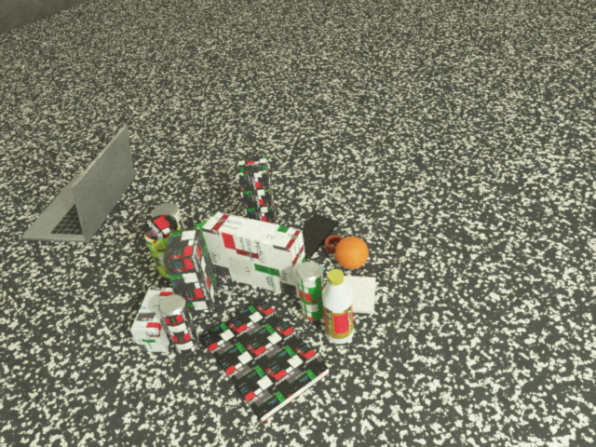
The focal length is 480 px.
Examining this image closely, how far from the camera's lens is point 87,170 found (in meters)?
1.225

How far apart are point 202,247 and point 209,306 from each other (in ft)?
0.448

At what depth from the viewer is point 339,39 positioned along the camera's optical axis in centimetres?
227.8

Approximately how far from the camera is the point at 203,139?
1678 millimetres

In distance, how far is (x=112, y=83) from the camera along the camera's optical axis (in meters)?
2.142

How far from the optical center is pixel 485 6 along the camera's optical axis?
2424 mm

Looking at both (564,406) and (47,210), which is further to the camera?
(47,210)

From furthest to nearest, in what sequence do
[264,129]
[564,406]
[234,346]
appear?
[264,129] → [234,346] → [564,406]

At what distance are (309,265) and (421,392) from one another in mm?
316

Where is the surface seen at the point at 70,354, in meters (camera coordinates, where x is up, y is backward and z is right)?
(-0.280, -1.027, -0.487)

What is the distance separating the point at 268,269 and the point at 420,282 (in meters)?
0.343

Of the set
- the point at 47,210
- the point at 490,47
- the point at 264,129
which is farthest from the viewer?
the point at 490,47

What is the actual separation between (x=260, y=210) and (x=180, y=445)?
0.570 m

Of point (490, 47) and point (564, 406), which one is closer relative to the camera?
point (564, 406)

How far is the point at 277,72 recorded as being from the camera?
2.058m

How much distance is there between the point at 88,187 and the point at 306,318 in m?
0.673

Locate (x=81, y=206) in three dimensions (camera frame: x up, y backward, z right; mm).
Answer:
(44, -1229, -554)

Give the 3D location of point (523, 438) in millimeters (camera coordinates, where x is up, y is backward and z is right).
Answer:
(-359, -803, 378)

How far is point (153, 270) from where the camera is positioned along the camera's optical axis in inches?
47.19

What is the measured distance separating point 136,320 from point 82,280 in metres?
0.299

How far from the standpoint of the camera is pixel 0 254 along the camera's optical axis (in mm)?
1304

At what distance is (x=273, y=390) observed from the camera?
0.895 meters

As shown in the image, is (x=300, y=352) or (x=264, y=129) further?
(x=264, y=129)
